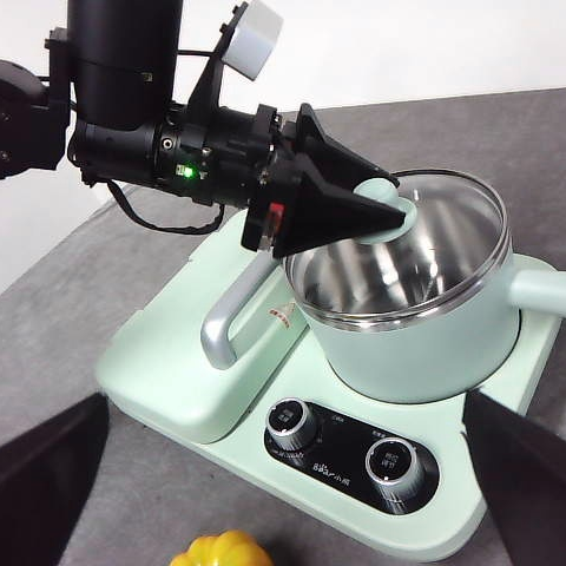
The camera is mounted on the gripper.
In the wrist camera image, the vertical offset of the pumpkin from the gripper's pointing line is 22.7 cm down.
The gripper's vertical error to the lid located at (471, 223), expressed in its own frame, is 2.6 cm down.
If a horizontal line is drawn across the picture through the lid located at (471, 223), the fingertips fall below it.
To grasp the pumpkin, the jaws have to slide left.
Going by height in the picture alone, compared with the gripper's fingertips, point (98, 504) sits lower.
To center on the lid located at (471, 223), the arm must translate right.
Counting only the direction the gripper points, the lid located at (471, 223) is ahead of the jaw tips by 26.1 cm.
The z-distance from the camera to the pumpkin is 36.0 cm.
